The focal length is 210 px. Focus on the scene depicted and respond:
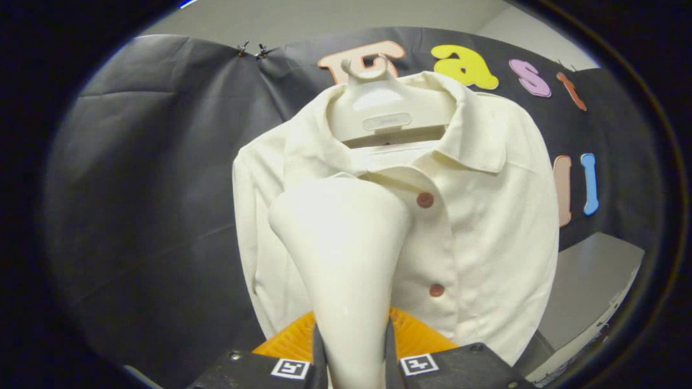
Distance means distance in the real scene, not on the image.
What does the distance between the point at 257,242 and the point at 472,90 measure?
728 millimetres

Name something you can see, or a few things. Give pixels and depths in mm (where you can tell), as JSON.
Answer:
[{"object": "grey worktop", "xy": [589, 285]}, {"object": "shirt", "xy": [486, 221], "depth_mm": 162}, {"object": "steamer", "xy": [345, 260], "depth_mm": 100}, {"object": "pale hanger", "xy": [384, 106]}, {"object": "black cloth wall", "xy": [153, 189]}]

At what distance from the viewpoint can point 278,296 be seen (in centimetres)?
19.4

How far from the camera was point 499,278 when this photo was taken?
15.8 centimetres

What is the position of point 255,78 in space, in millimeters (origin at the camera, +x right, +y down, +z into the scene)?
(-332, -495, 583)

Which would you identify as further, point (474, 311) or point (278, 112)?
point (278, 112)

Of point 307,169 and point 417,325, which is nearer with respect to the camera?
point 417,325

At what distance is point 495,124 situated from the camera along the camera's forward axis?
0.556ft

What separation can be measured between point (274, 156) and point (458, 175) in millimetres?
199

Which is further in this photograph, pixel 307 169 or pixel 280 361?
pixel 307 169

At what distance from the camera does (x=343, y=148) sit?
0.617 ft

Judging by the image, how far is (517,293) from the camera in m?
0.15

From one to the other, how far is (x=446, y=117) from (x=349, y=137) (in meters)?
0.10

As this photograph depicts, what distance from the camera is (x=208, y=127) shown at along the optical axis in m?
0.47

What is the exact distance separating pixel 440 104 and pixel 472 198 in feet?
0.38

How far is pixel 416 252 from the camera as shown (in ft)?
0.57

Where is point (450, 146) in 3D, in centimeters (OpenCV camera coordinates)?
(8.9, -5.0, 16.0)

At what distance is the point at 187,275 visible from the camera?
358 millimetres
